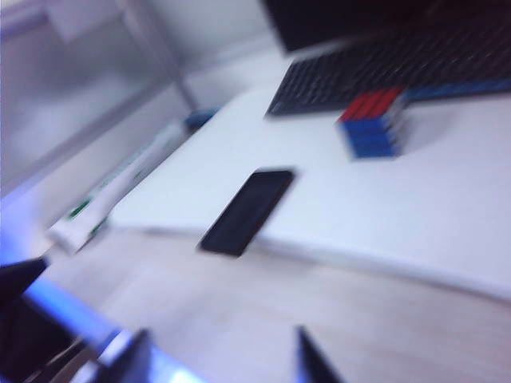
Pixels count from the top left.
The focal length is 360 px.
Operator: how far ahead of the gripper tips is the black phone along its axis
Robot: approximately 306 millimeters
